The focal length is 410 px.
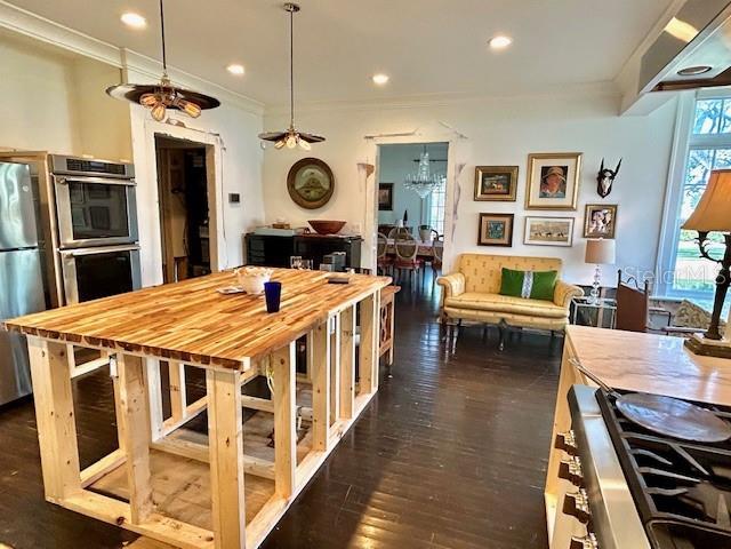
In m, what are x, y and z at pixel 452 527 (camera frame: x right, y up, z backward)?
(0.39, -1.12, -1.80)

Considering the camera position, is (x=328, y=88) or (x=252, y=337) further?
(x=328, y=88)

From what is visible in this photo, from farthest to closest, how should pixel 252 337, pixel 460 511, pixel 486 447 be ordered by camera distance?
1. pixel 486 447
2. pixel 460 511
3. pixel 252 337

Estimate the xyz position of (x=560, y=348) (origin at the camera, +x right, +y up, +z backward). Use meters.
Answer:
(2.04, -0.77, -4.25)

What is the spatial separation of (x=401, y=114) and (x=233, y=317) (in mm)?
4150

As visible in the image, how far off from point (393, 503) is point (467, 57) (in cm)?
361

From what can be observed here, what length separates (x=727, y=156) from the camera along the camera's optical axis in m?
4.17

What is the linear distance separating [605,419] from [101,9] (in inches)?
152

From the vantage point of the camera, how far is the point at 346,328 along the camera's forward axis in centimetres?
256

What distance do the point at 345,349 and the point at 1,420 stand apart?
2229 mm

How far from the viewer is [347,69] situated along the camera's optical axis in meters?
4.05

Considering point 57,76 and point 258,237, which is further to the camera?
point 258,237

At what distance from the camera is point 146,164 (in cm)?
403

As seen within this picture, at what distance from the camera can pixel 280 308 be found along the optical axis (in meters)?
2.03

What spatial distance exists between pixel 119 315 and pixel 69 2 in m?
2.51

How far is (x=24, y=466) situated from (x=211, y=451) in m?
1.42

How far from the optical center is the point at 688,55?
2.26 meters

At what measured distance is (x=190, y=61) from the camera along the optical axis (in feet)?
13.0

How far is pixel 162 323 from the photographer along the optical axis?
5.62 ft

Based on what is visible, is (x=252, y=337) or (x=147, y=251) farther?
(x=147, y=251)

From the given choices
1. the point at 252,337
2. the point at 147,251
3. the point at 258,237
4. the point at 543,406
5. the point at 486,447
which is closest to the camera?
the point at 252,337

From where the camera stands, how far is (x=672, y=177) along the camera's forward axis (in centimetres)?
429

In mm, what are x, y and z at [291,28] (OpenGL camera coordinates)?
(-570, 1905, -3141)
